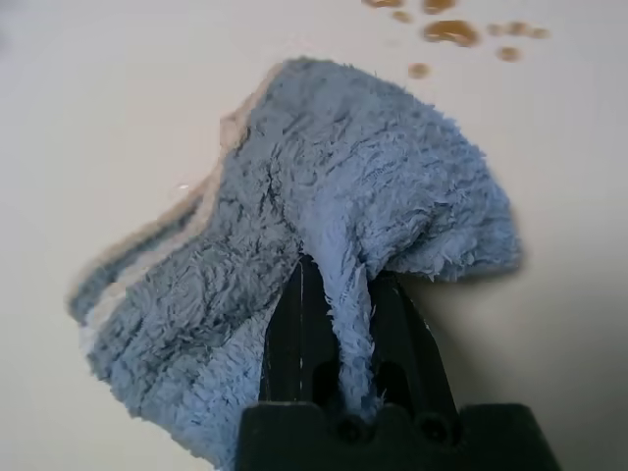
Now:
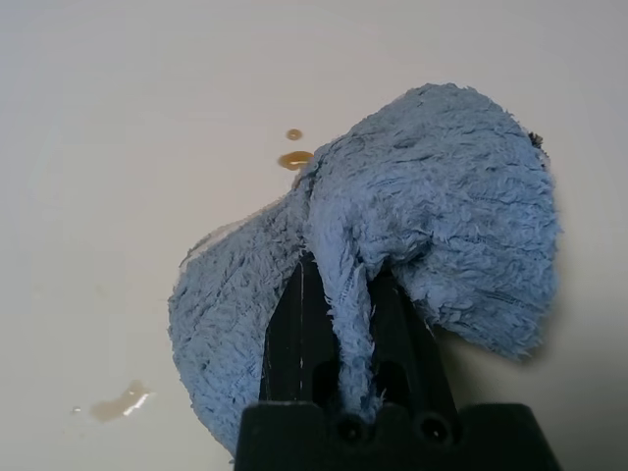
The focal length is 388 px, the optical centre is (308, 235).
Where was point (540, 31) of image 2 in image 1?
out of view
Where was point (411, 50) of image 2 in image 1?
out of view
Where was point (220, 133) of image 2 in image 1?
out of view
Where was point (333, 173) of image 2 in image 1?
moved
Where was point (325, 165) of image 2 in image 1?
moved
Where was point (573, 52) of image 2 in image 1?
out of view
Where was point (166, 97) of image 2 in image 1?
out of view
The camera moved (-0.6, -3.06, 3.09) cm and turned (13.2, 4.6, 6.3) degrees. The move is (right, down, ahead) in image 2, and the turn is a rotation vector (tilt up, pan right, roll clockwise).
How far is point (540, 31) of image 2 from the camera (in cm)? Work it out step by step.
Same point in image 1: out of view, so can't triangulate
Estimated depth ≈ 17.7 cm
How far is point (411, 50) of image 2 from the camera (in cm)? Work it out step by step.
Same point in image 1: out of view, so can't triangulate
Estimated depth ≈ 19.3 cm
